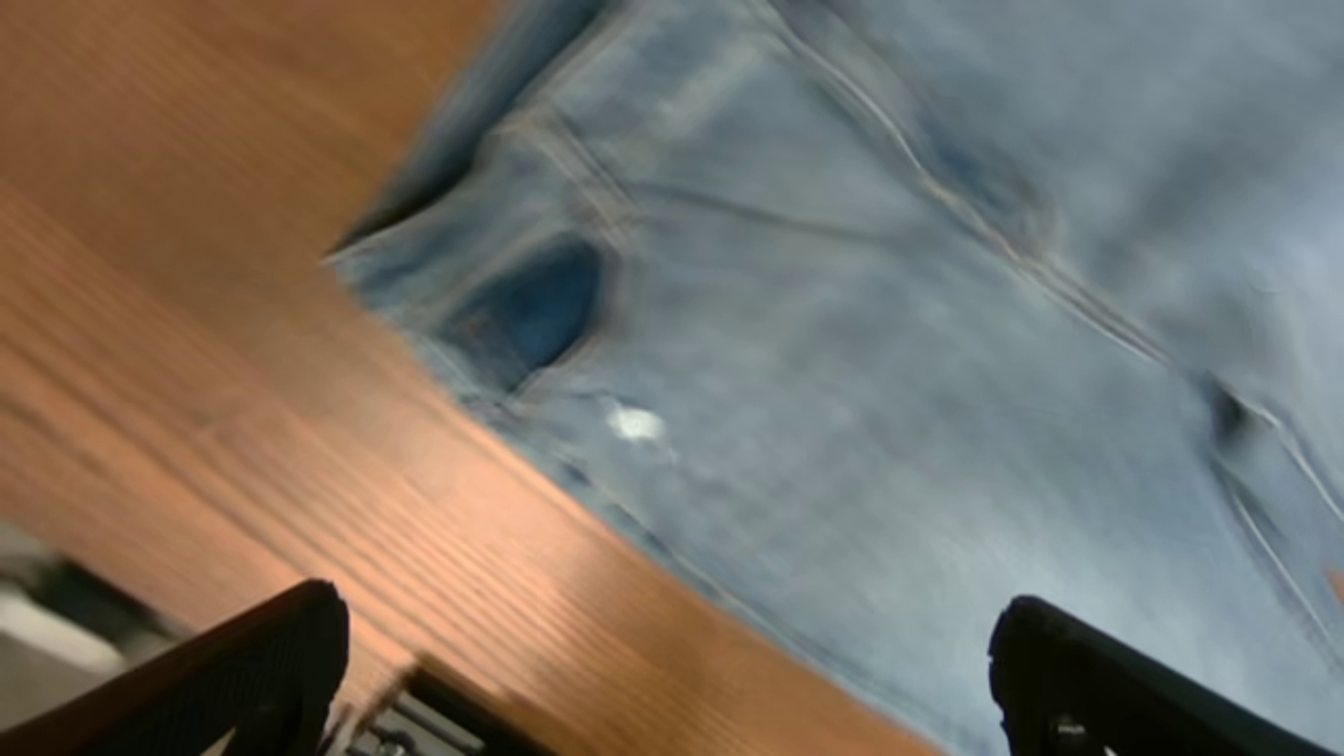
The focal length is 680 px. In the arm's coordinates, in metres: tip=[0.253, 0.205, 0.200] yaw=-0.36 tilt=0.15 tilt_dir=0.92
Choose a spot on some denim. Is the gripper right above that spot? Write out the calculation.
Denim: at (862, 269)
Going straight down, the gripper lands at: (651, 307)
Offset right in the picture ≈ 0.091 m
Offset up in the picture ≈ 0.016 m
Picture right, in the arm's axes = (cos(yaw), sin(yaw)) = (cos(-0.36), sin(-0.36)) = (0.936, -0.352)
Picture up, in the arm's axes = (-sin(yaw), cos(yaw)) = (0.352, 0.936)
Move = offset right × picture right + offset up × picture up = 0.091 × (0.936, -0.352) + 0.016 × (0.352, 0.936) = (0.091, -0.017) m
Target = tip + move = (0.253, 0.205) + (0.091, -0.017) = (0.344, 0.188) m
Distance to move = √(0.091² + (-0.017)²) = 0.093 m
Lined up (within 0.02 m)? 0.093 ≥ 0.02, so no
